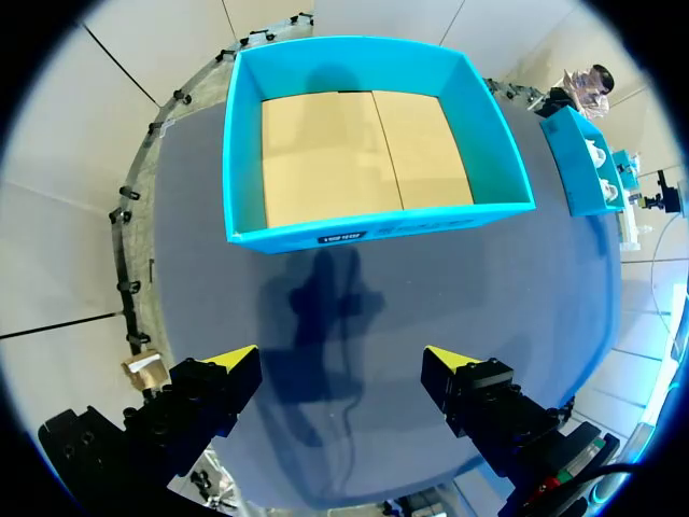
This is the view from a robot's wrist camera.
What's the range from the camera to the point at x=301, y=225 in cm? A rough figure will do. Answer in JSON. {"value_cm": 20}
Roughly how far is the point at x=408, y=424 from the point at x=284, y=121 in the actual scene in cm? A rough figure will do. Answer in JSON. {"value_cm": 60}
Estimate the distance that separates the point at x=465, y=181 and the point at x=450, y=434. In cm, please. A rough figure will do. Answer in JSON. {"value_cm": 52}
Estimate how far from the lens the point at x=465, y=181 is. In cm, please. A rough figure will do. Answer in JSON. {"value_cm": 35}
need distance the point at x=208, y=213 to the point at x=363, y=154
In cm, please. A rough figure will do. Answer in JSON. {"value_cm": 28}
What's the range from the camera to the point at x=208, y=213 in cm? A rough figure will do. Answer in JSON. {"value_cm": 33}
